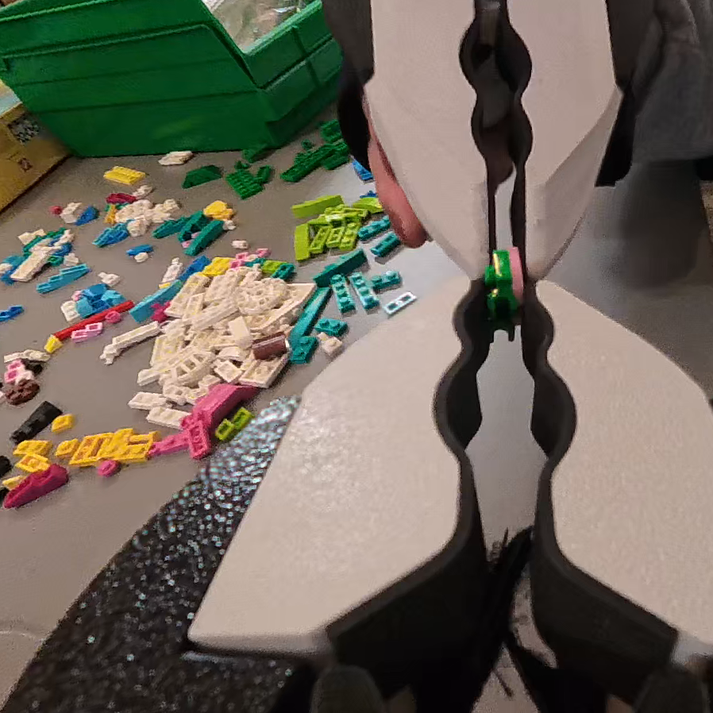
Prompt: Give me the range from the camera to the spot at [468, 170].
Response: Around 137 mm.

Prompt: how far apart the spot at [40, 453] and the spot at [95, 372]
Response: My estimate is 58 mm.

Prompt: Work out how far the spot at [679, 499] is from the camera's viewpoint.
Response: 72 mm or so.

